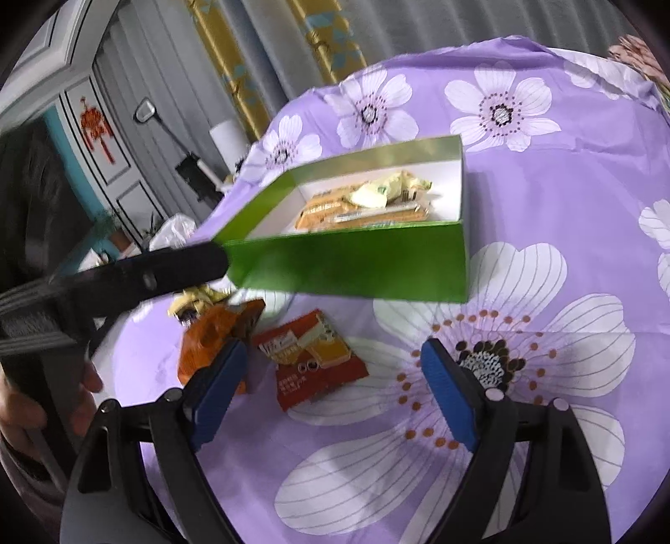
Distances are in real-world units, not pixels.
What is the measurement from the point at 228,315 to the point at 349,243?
4.74 inches

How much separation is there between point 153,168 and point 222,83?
1.177 metres

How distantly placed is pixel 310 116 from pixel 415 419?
2.279 feet

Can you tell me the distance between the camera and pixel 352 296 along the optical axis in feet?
0.728

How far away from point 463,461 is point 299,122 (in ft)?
2.470

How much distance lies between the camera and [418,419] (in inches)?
4.92

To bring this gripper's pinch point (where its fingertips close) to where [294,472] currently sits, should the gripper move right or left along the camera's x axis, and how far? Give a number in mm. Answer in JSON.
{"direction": "left", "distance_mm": 27}

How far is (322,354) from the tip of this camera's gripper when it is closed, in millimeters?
42

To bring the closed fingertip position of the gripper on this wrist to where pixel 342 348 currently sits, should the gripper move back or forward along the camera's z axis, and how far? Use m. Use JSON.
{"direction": "forward", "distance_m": 0.041}

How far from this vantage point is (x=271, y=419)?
0.515 feet

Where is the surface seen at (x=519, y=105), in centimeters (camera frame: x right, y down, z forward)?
(34.7, -31.9, 31.3)

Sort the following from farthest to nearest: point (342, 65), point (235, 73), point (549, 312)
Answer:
point (235, 73) > point (342, 65) > point (549, 312)

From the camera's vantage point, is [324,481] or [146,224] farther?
[146,224]

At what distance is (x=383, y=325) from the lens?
0.616 ft

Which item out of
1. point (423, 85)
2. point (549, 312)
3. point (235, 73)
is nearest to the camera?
point (549, 312)

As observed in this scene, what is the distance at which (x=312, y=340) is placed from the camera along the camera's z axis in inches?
7.22

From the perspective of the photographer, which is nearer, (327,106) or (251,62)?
(327,106)

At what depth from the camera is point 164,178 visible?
66.92 inches

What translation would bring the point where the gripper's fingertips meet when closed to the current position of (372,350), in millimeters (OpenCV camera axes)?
(24, 18, 46)

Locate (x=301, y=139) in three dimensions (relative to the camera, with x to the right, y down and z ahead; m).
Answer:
(-0.096, -0.371, 0.637)

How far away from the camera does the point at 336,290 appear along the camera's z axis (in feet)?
0.738

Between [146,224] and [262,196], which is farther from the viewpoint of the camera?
[146,224]

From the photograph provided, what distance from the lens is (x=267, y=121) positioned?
109.5cm

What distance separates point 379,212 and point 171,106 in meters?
1.807

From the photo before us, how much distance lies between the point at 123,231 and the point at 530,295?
2.612 metres

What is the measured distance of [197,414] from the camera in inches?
2.50

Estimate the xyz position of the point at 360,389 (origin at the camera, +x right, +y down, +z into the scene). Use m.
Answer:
(0.016, 0.075, 0.155)
